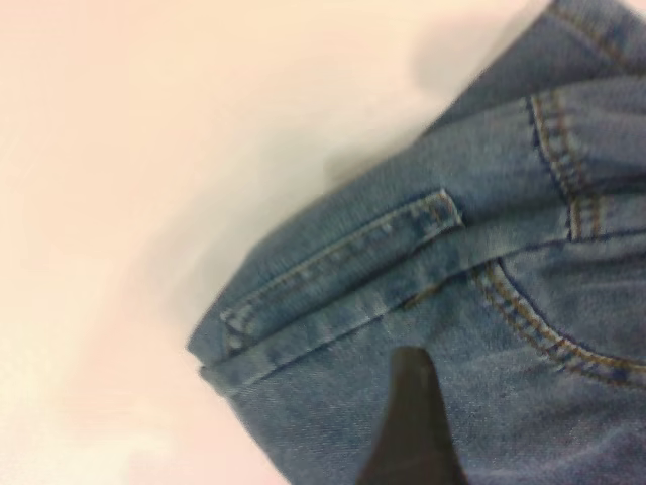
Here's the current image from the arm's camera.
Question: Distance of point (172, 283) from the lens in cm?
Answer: The camera is 26.0 cm from point (172, 283).

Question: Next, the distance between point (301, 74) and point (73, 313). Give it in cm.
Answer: Close to 14.1 cm.

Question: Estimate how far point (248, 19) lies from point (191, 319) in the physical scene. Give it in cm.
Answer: Around 12.4 cm, point to point.

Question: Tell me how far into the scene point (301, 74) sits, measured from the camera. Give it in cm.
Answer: About 24.4 cm from the camera.

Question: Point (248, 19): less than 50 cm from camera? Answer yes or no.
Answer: Yes

